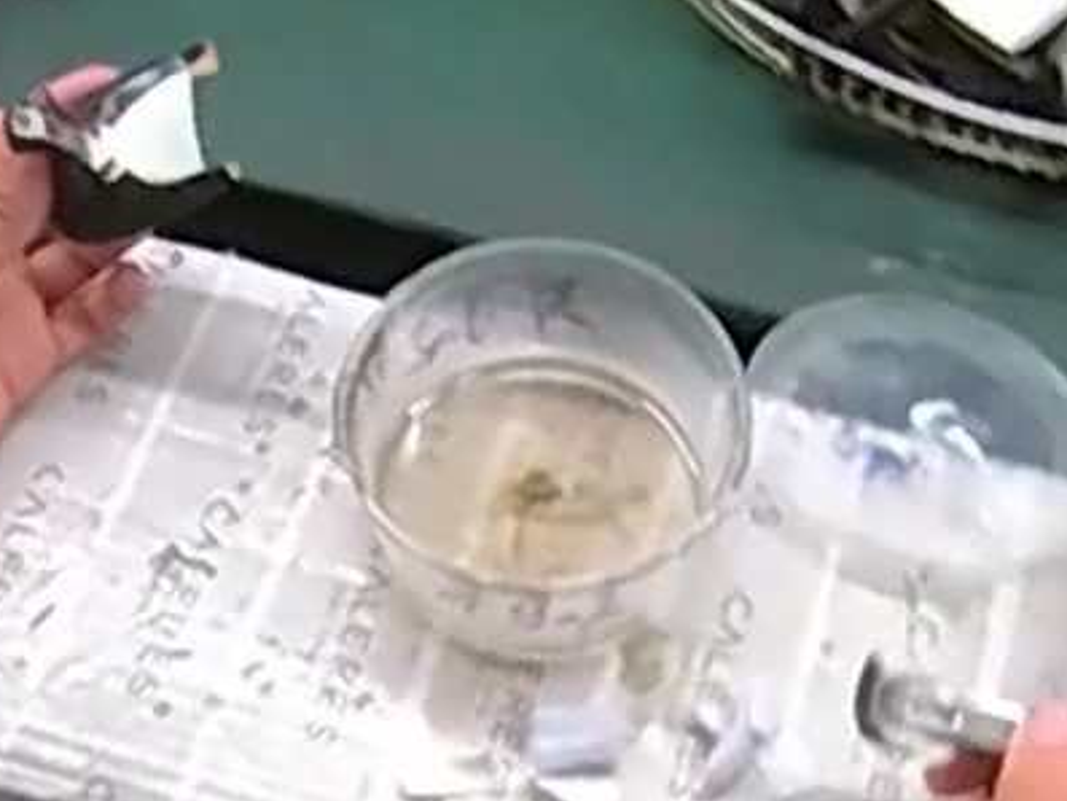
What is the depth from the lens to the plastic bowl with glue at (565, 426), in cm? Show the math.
Edge pixels: (533, 237), (533, 666)
Actual size across the view ≈ 13.0 cm
Size in pixels = 666 - 237 = 429 px
Focal length ≈ 1840 px
Depth = focal length · actual size / size in pixels = 1840 · 13.0 / 429 = 55.8 cm
